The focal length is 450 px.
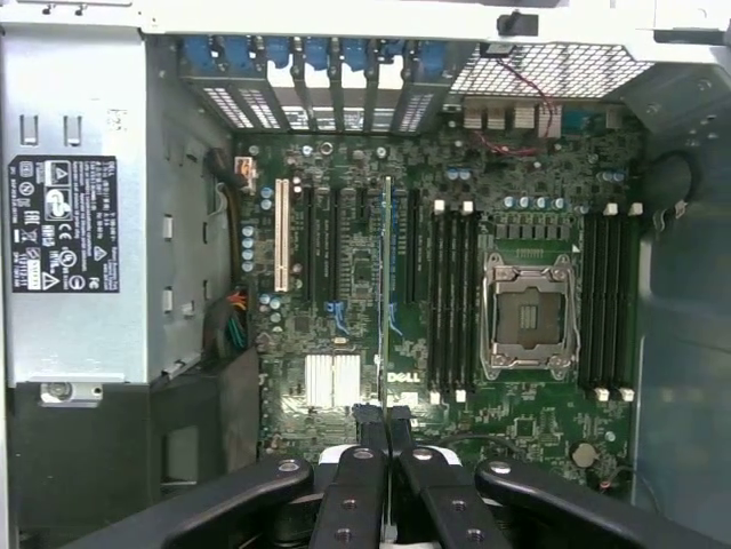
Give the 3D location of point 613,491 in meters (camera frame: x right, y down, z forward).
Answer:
(0.210, 0.178, 0.374)

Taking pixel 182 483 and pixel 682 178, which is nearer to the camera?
pixel 182 483

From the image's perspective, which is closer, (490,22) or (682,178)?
(490,22)

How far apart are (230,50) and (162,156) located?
0.213 ft

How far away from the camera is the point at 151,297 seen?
220mm

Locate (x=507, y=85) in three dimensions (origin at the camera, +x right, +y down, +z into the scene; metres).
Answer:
(0.097, -0.131, 0.302)

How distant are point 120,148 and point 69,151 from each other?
0.077 ft

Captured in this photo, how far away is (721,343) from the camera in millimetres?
282

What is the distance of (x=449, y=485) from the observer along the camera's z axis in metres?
0.092

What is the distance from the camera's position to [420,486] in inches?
3.64

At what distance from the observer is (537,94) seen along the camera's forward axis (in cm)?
31.5

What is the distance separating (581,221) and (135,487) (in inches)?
13.99

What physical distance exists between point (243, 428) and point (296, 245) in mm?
142

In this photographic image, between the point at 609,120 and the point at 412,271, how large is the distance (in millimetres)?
186

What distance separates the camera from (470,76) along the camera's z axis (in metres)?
0.287

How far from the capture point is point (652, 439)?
0.347m

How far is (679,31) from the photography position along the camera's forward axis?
0.224 meters

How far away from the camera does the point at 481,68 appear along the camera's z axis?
0.274 m

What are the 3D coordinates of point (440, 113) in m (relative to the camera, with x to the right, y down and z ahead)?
(0.059, -0.129, 0.349)

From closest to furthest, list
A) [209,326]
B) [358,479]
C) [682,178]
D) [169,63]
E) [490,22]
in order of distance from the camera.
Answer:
[358,479] < [490,22] < [169,63] < [209,326] < [682,178]

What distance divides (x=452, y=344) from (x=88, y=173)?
27.3 centimetres

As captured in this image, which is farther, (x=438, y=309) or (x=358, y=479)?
(x=438, y=309)

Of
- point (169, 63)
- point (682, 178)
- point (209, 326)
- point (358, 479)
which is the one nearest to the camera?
point (358, 479)
